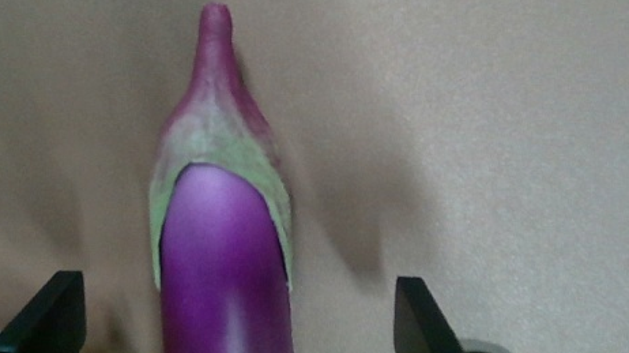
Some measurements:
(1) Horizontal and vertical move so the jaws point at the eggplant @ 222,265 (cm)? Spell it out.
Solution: zero centimetres to the left, three centimetres up
